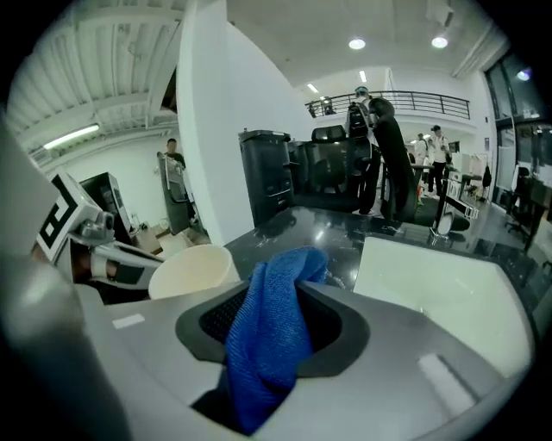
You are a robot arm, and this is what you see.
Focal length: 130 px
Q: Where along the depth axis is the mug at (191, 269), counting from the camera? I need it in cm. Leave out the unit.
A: 12.8
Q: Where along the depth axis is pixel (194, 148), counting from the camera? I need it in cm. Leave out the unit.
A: 51.5
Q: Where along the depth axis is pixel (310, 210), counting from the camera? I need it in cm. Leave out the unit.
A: 46.0
